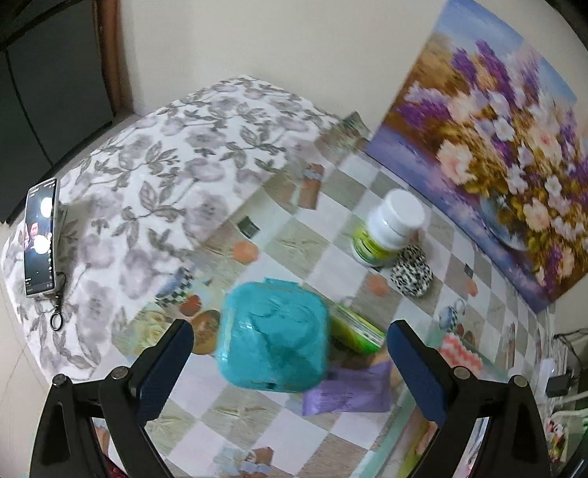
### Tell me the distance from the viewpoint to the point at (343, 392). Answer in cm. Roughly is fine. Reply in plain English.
The point at (343, 392) appears at a camera distance of 21 centimeters.

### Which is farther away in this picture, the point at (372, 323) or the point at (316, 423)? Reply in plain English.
In terms of distance to the camera, between the point at (372, 323) and the point at (316, 423) the larger belongs to the point at (372, 323).

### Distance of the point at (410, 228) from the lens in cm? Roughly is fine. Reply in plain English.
The point at (410, 228) appears at a camera distance of 23 centimeters.

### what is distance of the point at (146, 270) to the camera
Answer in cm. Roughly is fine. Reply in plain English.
The depth of the point at (146, 270) is 25 centimeters.

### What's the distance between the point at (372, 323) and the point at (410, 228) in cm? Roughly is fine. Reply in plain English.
Measured point to point, the point at (372, 323) and the point at (410, 228) are 13 centimeters apart.

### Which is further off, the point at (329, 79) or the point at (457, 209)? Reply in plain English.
For the point at (329, 79) versus the point at (457, 209), the deeper object is the point at (329, 79).

